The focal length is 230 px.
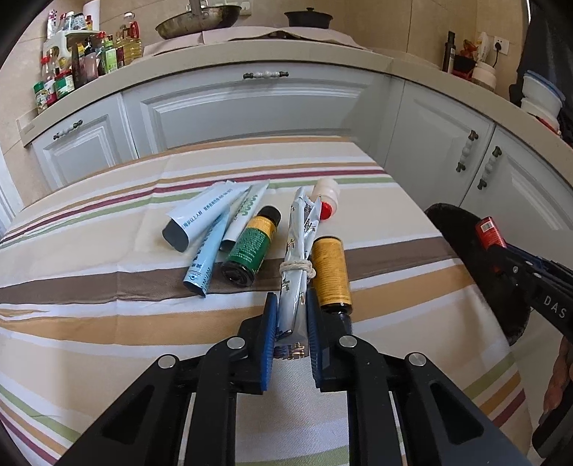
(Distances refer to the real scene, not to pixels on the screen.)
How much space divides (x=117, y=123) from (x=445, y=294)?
0.75m

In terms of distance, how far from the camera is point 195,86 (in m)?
0.46

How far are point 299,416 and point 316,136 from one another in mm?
370

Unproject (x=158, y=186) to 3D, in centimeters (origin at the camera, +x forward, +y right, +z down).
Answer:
(24.2, -15.6, -5.8)

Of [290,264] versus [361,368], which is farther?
[290,264]

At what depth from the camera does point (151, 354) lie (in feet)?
0.36

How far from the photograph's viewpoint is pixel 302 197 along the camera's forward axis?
156 millimetres

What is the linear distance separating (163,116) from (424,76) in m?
0.72

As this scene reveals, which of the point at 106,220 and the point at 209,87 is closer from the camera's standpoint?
the point at 106,220

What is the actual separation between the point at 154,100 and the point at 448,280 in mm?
691

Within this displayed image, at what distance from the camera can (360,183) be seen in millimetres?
251

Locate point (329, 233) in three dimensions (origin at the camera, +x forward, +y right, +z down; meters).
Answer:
(0.190, 0.036, 0.001)

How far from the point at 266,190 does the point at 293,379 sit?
0.588 ft

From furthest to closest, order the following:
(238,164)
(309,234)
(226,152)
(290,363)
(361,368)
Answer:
(226,152) → (238,164) → (309,234) → (290,363) → (361,368)

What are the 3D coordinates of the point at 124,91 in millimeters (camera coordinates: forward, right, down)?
(389, -424, -376)

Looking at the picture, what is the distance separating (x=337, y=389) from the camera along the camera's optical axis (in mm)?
64

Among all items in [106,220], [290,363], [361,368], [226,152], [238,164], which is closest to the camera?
[361,368]

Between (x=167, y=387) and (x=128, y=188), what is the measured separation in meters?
0.28

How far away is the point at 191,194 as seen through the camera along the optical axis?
22.9 cm

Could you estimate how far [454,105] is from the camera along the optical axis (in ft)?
1.28

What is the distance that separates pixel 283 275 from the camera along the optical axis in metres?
0.13

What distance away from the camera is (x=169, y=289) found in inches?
5.75

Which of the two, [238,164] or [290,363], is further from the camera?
[238,164]
